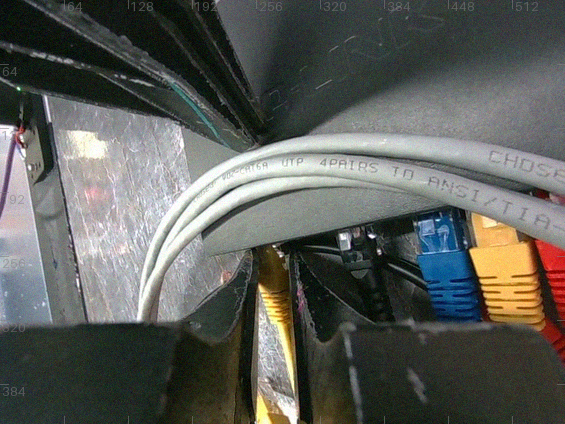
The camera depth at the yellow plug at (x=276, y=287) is 14.0 cm.
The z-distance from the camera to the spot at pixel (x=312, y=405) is 6.7 cm.
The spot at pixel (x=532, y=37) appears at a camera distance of 7.2 cm.
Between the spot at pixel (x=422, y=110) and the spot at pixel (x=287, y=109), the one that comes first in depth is the spot at pixel (x=422, y=110).
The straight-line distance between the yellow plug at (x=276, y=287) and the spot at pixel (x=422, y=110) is 8.6 cm.
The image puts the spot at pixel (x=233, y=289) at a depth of 10.0 cm.
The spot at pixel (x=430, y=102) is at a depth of 8.7 cm.
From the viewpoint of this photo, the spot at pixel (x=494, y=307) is 8.9 cm away.
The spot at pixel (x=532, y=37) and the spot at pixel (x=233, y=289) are 9.3 cm apart.
